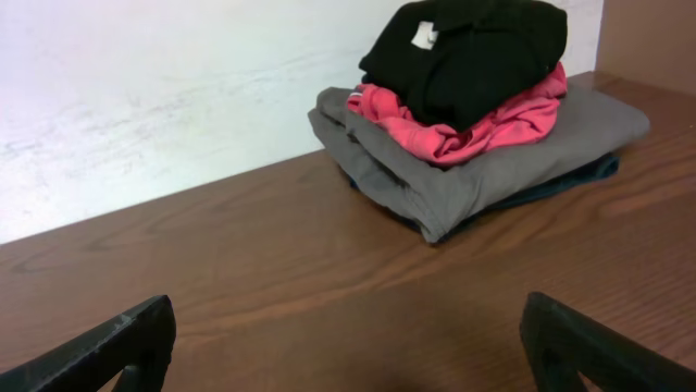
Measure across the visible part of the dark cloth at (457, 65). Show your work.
Real size ≈ 20.5 cm
Endpoints: (360, 65), (555, 65)
Size in pixels = 555 − 360 = 195 px
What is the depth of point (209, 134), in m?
0.575
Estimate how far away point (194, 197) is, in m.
0.586
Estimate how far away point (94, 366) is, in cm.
6.8
